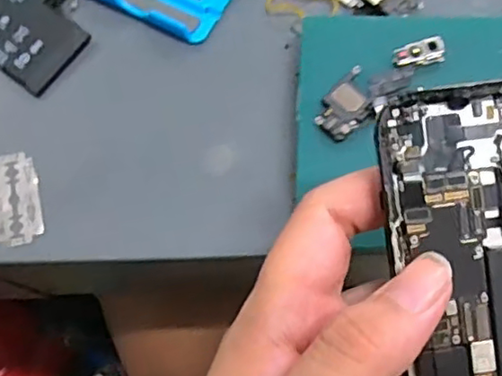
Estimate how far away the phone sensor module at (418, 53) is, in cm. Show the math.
Endpoints: (392, 61), (444, 46)
Actual size ≈ 2.4 cm
Size in the image = √((444 - 392)² + (61 - 46)²) = 54 px
Focal length ≈ 610 px
Depth = focal length · actual size / size in the image = 610 · 2.4 / 54 = 27.1 cm
